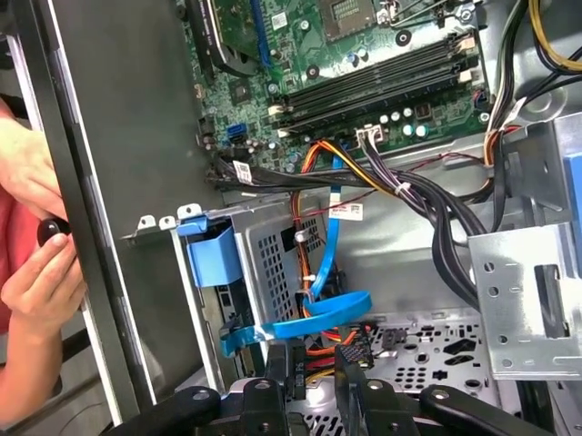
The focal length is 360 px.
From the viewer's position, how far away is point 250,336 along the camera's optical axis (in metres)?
0.163

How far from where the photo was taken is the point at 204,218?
202 millimetres

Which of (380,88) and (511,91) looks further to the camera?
(380,88)

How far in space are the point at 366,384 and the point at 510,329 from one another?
69 mm

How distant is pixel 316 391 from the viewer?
0.768 ft

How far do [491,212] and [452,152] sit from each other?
0.075 m

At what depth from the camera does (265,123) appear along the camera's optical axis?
0.328 metres

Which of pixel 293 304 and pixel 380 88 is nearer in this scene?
pixel 293 304

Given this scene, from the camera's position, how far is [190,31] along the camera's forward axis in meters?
0.349

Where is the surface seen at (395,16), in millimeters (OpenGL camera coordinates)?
(79, 154, -267)

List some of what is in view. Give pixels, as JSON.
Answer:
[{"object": "light blue flat cable", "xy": [312, 320]}]

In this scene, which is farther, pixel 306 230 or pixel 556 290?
pixel 306 230

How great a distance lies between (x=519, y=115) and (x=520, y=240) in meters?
0.165

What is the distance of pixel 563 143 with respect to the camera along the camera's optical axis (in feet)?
0.414

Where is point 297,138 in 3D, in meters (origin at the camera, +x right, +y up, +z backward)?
(0.008, 0.073, -0.317)

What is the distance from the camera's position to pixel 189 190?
0.321m

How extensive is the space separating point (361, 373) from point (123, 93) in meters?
0.252

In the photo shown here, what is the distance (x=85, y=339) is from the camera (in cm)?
90.8
